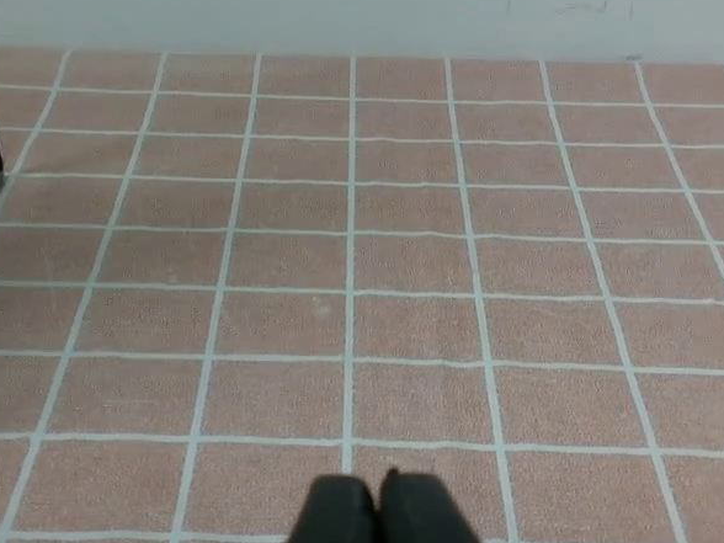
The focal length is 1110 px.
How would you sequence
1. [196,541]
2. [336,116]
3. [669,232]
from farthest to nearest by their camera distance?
[336,116], [669,232], [196,541]

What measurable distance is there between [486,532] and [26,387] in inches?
5.99

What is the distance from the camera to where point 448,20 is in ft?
1.818

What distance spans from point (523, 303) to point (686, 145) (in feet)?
0.483

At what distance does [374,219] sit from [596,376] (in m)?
0.117

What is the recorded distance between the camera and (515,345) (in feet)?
1.238

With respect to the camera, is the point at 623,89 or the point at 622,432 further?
the point at 623,89

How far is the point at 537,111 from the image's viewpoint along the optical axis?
0.521m

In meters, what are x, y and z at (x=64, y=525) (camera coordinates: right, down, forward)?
(-0.082, 0.070, 0.308)

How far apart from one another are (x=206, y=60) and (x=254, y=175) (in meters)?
0.116

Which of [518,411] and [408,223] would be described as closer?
[518,411]

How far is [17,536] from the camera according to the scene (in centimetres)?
30.4

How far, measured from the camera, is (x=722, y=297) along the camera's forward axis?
1.319 feet

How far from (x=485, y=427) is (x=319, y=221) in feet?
0.426

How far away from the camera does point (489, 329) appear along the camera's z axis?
1.259ft

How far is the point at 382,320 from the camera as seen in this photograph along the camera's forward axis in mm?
387

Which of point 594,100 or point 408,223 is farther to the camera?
point 594,100

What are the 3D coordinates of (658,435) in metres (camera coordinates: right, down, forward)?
(0.090, 0.050, 0.343)

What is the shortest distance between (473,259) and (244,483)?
13.9 cm

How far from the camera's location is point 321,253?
1.382ft

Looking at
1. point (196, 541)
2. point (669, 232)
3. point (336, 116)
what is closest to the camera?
point (196, 541)

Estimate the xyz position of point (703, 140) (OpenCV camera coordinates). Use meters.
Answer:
(0.151, -0.058, 0.498)

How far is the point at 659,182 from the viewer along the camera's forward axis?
1.537ft
